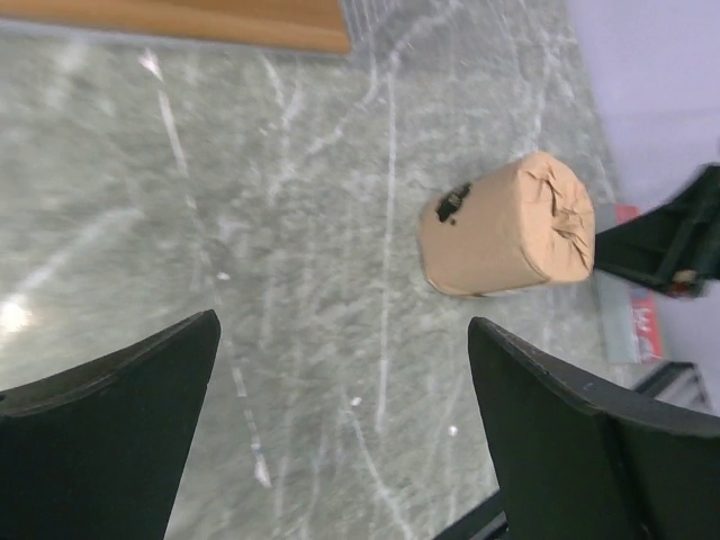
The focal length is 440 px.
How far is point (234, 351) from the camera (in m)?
0.308
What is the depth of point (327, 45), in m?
0.382
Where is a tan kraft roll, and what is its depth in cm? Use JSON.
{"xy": [513, 230], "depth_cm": 32.4}
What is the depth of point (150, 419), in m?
0.104
